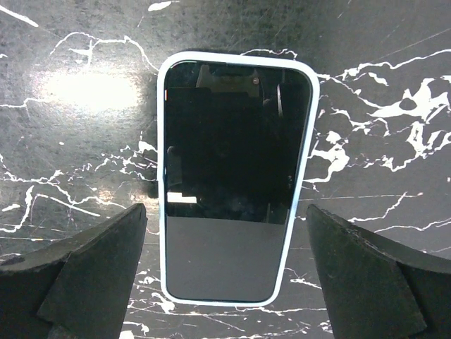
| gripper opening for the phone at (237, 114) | 7.7 centimeters. |
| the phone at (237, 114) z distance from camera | 13.3 centimeters. |
